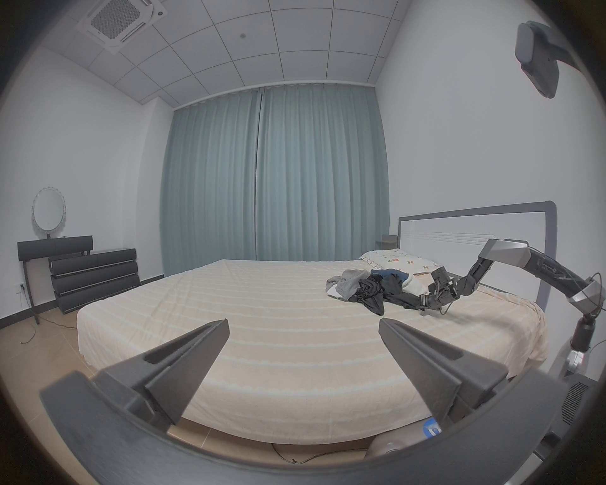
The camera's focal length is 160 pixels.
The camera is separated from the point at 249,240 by 201 centimeters.
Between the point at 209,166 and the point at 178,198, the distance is 68 centimeters.
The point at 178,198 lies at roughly 201 centimeters from the camera.
